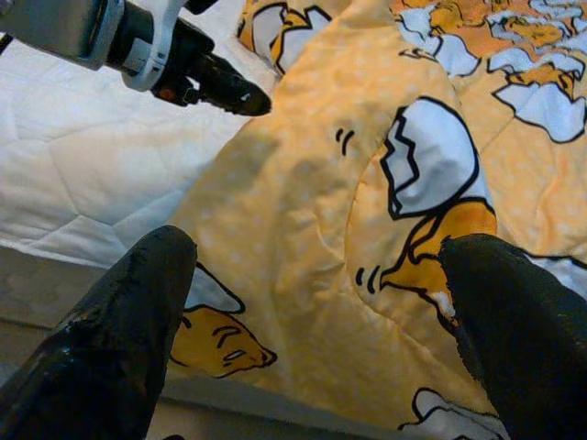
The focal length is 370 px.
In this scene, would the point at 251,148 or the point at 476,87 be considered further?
the point at 476,87

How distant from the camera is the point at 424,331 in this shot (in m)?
0.361

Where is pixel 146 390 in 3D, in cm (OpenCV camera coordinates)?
(-2.7, 3.2, 6.7)

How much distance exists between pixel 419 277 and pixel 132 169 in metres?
0.317

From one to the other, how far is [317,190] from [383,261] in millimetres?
93

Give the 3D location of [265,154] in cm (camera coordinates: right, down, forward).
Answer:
(-2.6, -6.0, 36.2)

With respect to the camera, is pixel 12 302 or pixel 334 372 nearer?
pixel 334 372

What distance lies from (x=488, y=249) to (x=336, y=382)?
1.258ft

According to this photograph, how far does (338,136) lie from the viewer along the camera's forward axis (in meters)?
0.353

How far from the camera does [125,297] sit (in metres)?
0.067

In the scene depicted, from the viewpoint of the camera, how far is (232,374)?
447 mm

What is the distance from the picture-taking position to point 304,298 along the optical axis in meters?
0.370

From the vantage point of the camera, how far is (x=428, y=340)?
14.29 inches

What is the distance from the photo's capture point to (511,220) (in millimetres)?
359

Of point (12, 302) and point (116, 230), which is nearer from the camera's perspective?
point (116, 230)

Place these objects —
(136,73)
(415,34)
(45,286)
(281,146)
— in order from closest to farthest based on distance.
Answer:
(136,73)
(281,146)
(45,286)
(415,34)

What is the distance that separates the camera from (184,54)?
26.6cm

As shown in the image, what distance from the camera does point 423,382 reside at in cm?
38.6

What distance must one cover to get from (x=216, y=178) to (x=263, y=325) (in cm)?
16.2

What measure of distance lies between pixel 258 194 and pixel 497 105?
13.12 inches

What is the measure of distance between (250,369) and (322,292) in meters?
0.151

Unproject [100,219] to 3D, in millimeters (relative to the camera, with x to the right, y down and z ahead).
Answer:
(-207, 4, 397)

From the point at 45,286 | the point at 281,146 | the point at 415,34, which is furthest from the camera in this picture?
the point at 415,34
